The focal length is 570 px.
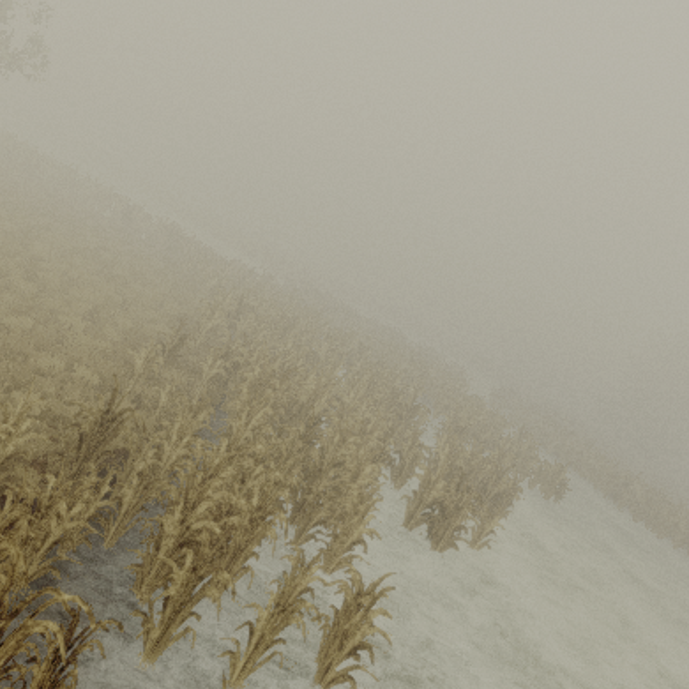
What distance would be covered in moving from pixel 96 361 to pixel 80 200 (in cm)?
2398

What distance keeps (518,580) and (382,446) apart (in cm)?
487

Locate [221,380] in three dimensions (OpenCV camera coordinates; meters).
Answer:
(-3.17, 0.83, 14.74)

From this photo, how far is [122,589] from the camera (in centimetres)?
759

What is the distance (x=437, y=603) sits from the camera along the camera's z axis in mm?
11972

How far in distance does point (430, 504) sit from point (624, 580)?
10.4 metres

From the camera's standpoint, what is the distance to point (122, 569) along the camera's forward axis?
7885mm

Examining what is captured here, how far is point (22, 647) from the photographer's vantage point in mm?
4850

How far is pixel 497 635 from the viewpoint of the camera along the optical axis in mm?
12156

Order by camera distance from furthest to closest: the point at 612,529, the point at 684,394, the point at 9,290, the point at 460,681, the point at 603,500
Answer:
1. the point at 684,394
2. the point at 603,500
3. the point at 612,529
4. the point at 9,290
5. the point at 460,681

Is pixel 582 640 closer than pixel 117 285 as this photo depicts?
Yes

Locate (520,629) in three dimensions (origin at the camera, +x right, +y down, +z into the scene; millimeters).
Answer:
(3702, 5900, 12915)

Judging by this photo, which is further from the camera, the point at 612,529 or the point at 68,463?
the point at 612,529

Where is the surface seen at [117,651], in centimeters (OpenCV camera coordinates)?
(-253, 334, 675)

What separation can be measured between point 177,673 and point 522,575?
36.9ft

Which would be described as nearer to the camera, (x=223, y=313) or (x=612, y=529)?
(x=223, y=313)

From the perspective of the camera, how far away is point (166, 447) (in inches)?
364

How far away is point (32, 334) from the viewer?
1218cm

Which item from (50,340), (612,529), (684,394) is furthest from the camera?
(684,394)

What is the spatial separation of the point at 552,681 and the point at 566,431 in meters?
29.9
